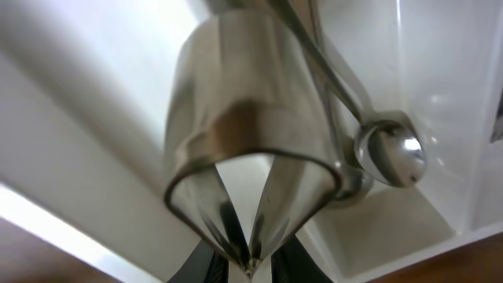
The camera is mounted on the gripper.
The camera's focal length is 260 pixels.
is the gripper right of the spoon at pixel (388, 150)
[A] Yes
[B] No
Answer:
B
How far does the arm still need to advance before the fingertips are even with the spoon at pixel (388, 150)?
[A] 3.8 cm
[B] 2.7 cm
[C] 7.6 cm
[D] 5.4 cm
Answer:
C
